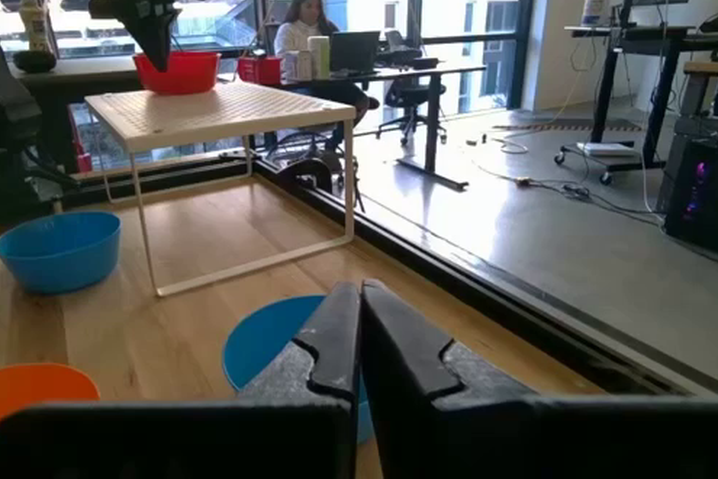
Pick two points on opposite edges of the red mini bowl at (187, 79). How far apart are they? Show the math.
True span ≈ 9.9 cm
Edges: (139, 72), (216, 72)
Apparent span = 216 − 139 = 77 px
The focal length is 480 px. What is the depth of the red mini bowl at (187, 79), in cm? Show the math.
Distance = focal length × true span ÷ apparent span = 480 × 9.9 ÷ 77 = 61.7 cm
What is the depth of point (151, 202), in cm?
69.2
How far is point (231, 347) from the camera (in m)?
0.313
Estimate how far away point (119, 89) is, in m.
1.116
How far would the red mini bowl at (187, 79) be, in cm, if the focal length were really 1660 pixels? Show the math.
Distance = focal length × true span ÷ apparent span = 1660 × 9.9 ÷ 77 = 213.4 cm
